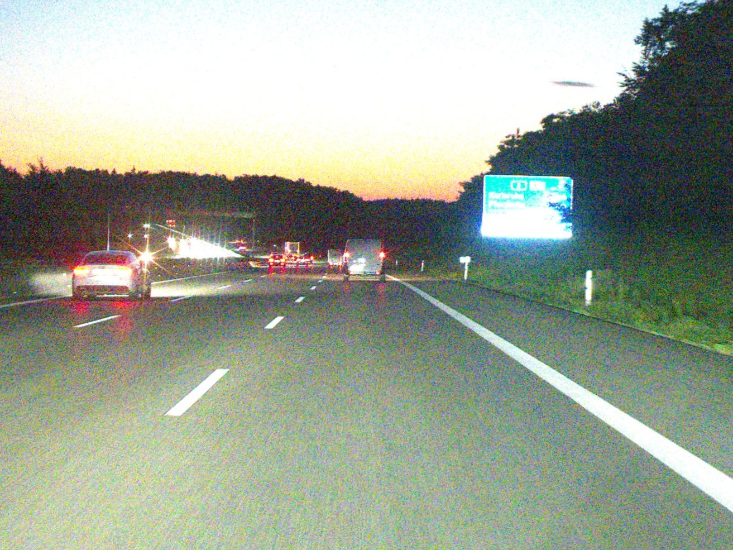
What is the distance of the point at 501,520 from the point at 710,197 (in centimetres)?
4949

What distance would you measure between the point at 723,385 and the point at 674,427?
497 centimetres

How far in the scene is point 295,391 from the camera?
19351 millimetres

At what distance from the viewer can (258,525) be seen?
401 inches

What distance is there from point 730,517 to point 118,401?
8.62 metres

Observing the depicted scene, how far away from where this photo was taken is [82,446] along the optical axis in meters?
14.0

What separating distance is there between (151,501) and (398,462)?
254cm

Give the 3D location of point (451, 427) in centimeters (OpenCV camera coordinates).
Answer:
(69, 124, 1565)

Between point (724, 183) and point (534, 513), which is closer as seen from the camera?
point (534, 513)

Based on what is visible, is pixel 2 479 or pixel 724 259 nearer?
pixel 2 479

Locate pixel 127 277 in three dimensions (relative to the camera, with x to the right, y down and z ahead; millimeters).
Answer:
(-6286, 55, 50342)

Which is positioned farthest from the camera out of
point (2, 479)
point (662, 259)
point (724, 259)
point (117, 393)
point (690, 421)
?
point (662, 259)

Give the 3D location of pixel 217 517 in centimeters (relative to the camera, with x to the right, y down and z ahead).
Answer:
(-82, 133, 1055)

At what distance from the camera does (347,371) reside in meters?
22.5

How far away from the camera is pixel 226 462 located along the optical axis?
43.2 feet

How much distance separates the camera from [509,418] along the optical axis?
1659 centimetres

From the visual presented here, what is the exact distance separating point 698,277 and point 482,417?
129 ft

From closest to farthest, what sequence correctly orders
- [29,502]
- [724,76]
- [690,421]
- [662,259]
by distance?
[29,502], [690,421], [724,76], [662,259]

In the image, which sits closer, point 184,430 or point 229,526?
point 229,526

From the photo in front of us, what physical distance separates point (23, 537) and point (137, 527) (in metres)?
0.71

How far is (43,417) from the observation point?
1638 centimetres

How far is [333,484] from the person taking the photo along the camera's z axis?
1201 centimetres

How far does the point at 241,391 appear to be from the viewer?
63.0 feet
